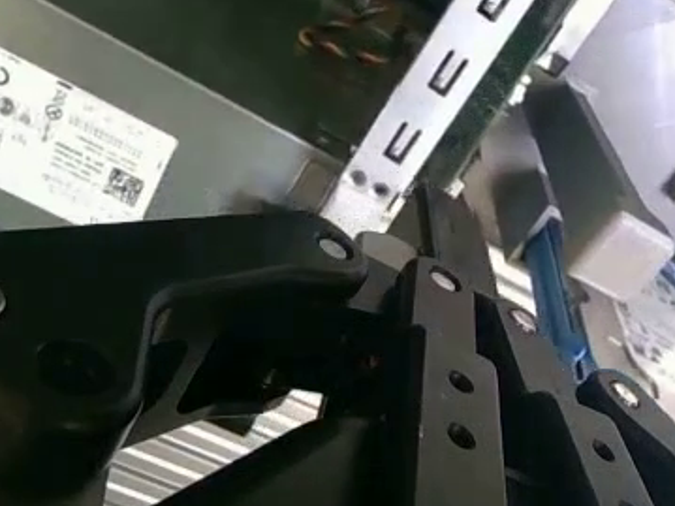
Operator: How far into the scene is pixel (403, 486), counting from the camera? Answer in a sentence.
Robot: From the lens, pixel (403, 486) is about 7.1 cm away.
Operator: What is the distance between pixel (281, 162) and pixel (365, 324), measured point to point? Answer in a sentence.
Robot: The distance of pixel (281, 162) from pixel (365, 324) is about 11.4 cm.
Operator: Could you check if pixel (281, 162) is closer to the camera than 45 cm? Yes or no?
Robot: yes
